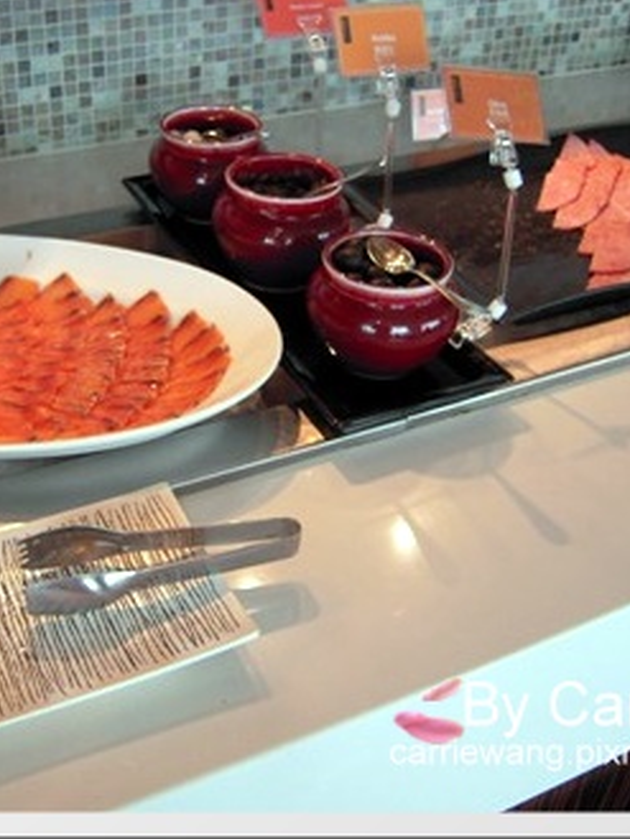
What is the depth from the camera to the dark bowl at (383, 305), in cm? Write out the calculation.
Edge pixels: (306, 307), (458, 308)
Actual size across the line of sight ~ 15.1 cm
Size in the image = sqrt((458 - 306)**2 + (308 - 307)**2) = 152 px
Focal length ~ 1060 px
Distance = focal length * actual size / size in the image = 1060 * 15.1 / 152 = 105.3 cm
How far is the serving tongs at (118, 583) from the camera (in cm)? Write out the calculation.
Edge pixels: (26, 576), (299, 542)
Actual size across the line of sight ~ 21.5 cm
Size in the image = sqrt((299 - 26)**2 + (576 - 542)**2) = 275 px
Distance = focal length * actual size / size in the image = 1060 * 21.5 / 275 = 82.9 cm
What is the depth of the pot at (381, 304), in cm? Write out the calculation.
Edge pixels: (307, 312), (460, 312)
Actual size across the line of sight ~ 15.2 cm
Size in the image = 460 - 307 = 153 px
Distance = focal length * actual size / size in the image = 1060 * 15.2 / 153 = 105.3 cm
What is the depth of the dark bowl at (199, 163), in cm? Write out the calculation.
Edge pixels: (149, 151), (262, 151)
Actual size across the line of sight ~ 13.9 cm
Size in the image = 262 - 149 = 113 px
Distance = focal length * actual size / size in the image = 1060 * 13.9 / 113 = 130.4 cm
